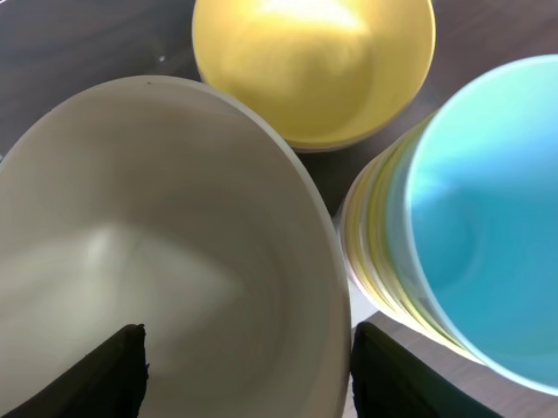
<question>What direction, left or right, puts the gripper in line with the light blue cup at pixel x=499, y=196?</question>
<answer>Right</answer>
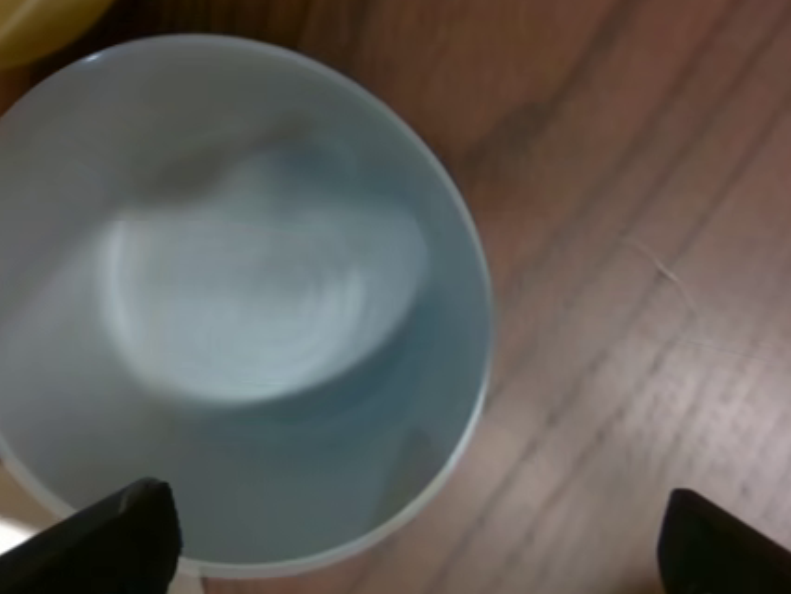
<question>What direction, left or right, puts the gripper in line with the light blue cup?</question>
<answer>Left</answer>
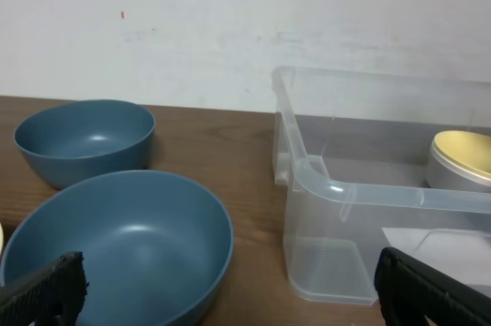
<question>What direction, left or right, puts the gripper in line with the blue bowl at pixel x=84, y=139?</question>
<answer>Left</answer>
